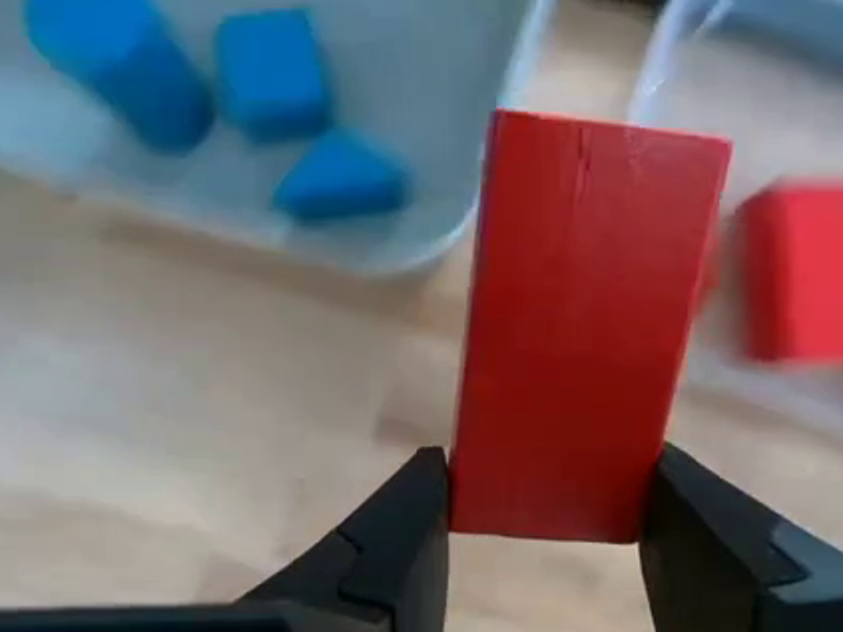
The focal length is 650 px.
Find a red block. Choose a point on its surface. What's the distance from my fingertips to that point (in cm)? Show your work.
Where the fingertips would meet: at (538, 470), depth: about 10.9 cm
Red block: at (604, 190), depth: about 7.8 cm
Forward = object depth - fingertip depth = 7.8 - 10.9 = -3.1 cm
Right of the fingertips: about 0.5 cm
Down from the fingertips: about -3.9 cm
Distance = sqrt(forward^2 + right^2 + down^2) = sqrt((-3.1)^2 + 0.5^2 + (-3.9)^2) = 5.0 cm
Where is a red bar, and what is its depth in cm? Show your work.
Position in the image: (808, 268)
Edge pixels: (800, 183), (811, 362)
Apparent size = sqrt((811 - 800)^2 + (362 - 183)^2) = 179 px
Actual size: about 6.1 cm
Depth = focal length * actual size / apparent size = 650 * 6.1 / 179 = 22.2 cm
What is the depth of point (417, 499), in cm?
8.3
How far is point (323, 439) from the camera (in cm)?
23.3
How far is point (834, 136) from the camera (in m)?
0.252
